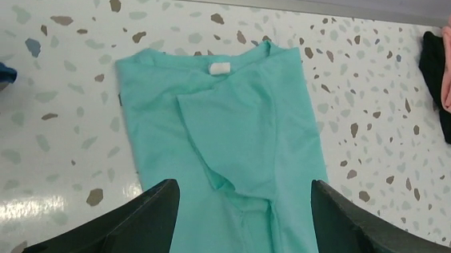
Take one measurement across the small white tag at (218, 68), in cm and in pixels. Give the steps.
Actual span ≈ 2.8 cm
Opposite edges: (209, 68), (229, 68)
Apparent span = 229 − 209 = 20 px
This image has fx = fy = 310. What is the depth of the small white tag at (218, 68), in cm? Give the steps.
Distance from the camera = focal length × actual span / apparent span = 310 × 2.8 / 20 = 43.4 cm
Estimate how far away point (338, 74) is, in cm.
49.8
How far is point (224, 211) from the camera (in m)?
0.373
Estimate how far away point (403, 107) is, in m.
0.544
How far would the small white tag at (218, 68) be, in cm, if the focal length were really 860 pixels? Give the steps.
Distance from the camera = focal length × actual span / apparent span = 860 × 2.8 / 20 = 120.4 cm
